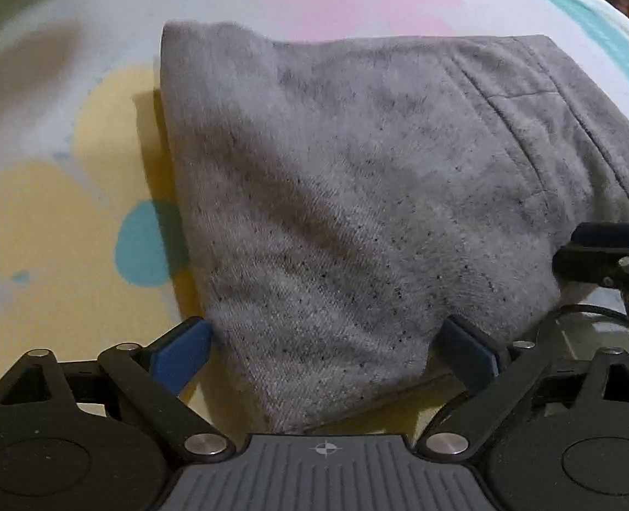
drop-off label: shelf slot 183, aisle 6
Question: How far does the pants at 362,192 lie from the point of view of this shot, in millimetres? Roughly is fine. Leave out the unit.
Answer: 168

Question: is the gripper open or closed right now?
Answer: Open

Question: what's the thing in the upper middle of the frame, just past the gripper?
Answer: It's a folded piece of grey fabric with stitched seams, probably a garment like pants.

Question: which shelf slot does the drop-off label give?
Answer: The label gives shelf slot 183.

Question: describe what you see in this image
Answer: A black gripper with blue finger pads is positioned at a folded grey garment lying on a light sheet printed with yellow, teal and pink shapes.

